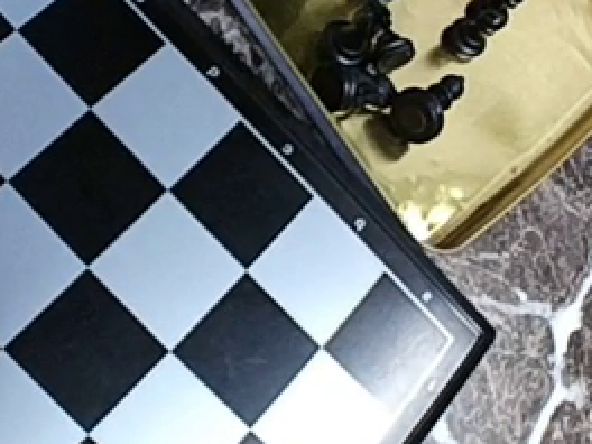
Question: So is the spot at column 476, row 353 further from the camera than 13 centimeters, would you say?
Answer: Yes

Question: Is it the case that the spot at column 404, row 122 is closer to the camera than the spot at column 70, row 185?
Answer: No

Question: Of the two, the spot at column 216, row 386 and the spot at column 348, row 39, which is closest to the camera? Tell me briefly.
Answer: It's the spot at column 216, row 386.

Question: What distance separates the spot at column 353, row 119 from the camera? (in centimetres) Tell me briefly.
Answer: Maybe 25.8 centimeters.

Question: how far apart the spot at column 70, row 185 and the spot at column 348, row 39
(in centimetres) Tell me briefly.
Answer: I'd say 10.9 centimeters.

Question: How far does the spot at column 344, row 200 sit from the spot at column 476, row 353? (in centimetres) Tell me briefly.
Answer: Best guess: 6.6 centimeters.

